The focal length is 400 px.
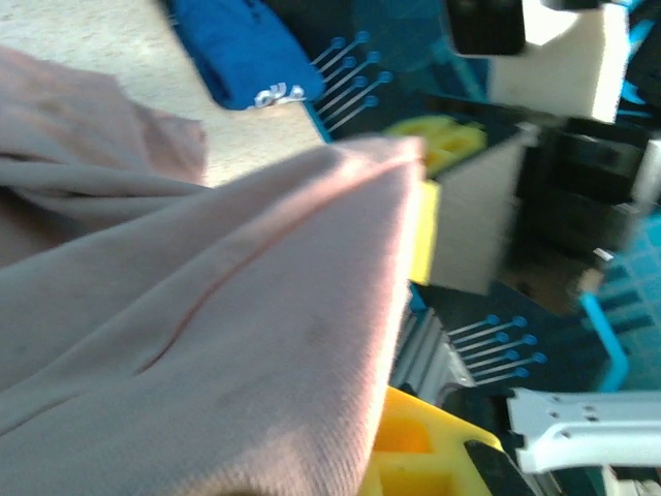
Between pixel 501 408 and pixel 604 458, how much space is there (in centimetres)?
8.7

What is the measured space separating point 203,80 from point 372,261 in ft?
1.533

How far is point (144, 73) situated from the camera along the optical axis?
40.9 cm

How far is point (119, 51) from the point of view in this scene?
0.396 meters

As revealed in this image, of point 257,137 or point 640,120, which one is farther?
point 257,137

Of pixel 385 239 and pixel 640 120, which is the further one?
pixel 640 120

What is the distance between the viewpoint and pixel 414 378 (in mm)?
579

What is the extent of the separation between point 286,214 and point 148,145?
26.5 centimetres

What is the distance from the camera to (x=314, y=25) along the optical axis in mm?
665

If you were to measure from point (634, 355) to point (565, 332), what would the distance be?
9.9 centimetres

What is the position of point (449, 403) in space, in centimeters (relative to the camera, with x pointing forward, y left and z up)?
(41.1, -12.3, -16.0)

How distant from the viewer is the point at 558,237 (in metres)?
0.142

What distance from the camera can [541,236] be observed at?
0.147m

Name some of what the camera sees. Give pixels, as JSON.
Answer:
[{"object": "pink cloth", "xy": [208, 341]}]

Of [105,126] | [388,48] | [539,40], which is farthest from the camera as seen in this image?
[388,48]

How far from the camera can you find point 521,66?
15.2 cm

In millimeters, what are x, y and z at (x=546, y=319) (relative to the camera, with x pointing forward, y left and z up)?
(650, -352, -118)

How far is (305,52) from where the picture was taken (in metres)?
0.686
